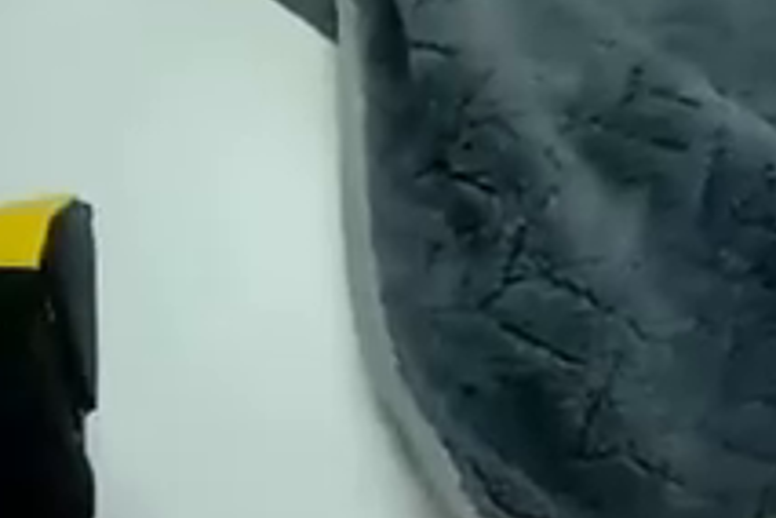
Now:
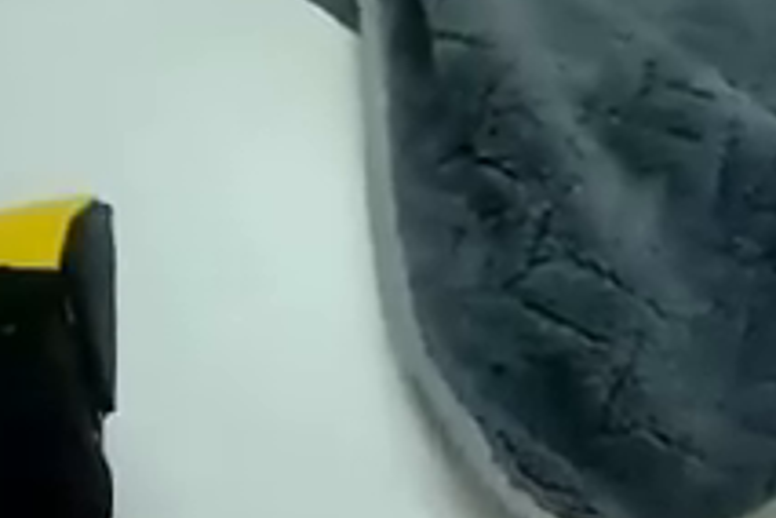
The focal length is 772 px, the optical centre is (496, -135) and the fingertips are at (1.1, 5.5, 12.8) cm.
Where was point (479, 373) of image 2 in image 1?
[450, 394]
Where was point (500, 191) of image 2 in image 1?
[476, 207]
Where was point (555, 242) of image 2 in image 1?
[529, 260]
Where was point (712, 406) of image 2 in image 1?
[693, 429]
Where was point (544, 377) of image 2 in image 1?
[516, 399]
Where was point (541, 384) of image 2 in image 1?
[512, 406]
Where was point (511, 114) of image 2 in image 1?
[488, 126]
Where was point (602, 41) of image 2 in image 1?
[584, 47]
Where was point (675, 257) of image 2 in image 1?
[658, 271]
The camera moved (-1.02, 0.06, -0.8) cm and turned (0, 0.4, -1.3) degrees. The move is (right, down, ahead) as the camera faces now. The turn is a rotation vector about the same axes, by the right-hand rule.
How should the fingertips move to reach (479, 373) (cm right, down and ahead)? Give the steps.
In image 1: (450, 394)
Lens distortion: too large to triangulate
Depth by eye ~ 16.1 cm
Right of the camera ~ -0.4 cm
Down from the camera ~ 12.6 cm
From the fingertips = (right, down, depth) - fingertips = (-0.4, 12.6, 16.1) - (1.1, 5.5, 12.8) = (-1.5, 7.1, 3.3) cm
Would closing now pinch that exact spot? no
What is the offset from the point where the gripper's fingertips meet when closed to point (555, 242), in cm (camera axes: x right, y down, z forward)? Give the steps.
In image 1: (529, 260)
Lens distortion: significant, but it mostly cancels in the depth
With the camera's turn undone = (529, 260) rotated by (0, -0.4, 1.3) degrees = (515, 260)
Disparity in x = 515 - 555 = -40 px
Pixels from centre = 515 - 496 = 19 px
Depth = (focal length * move right - pixels from centre * move ahead) / disparity = (772 * (-1.02) - 19 * (-0.8)) / (-40) = (-787.44 - (-15.2)) / (-40) = -772.24 / (-40) = 19.3 cm
Right of the camera ~ 1.6 cm
Down from the camera ~ 10.3 cm
From the fingertips = (right, down, depth) - fingertips = (1.6, 10.3, 19.3) - (1.1, 5.5, 12.8) = (0.5, 4.8, 6.5) cm
Would closing now pinch that exact spot? no
